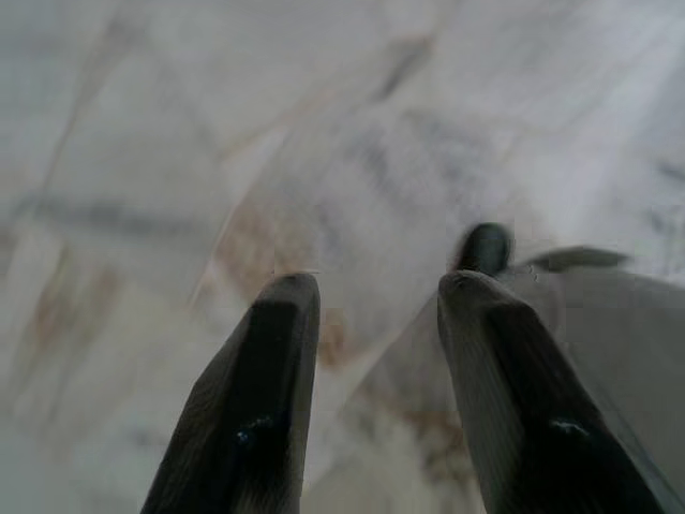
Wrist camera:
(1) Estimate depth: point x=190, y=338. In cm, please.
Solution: 74.0 centimeters.
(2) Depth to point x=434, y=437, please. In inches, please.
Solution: 26.1 inches.
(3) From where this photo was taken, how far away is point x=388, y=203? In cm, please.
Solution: 65.6 centimeters.
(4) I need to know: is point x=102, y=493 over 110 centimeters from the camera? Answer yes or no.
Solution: No.
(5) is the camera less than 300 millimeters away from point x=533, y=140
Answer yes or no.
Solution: No.
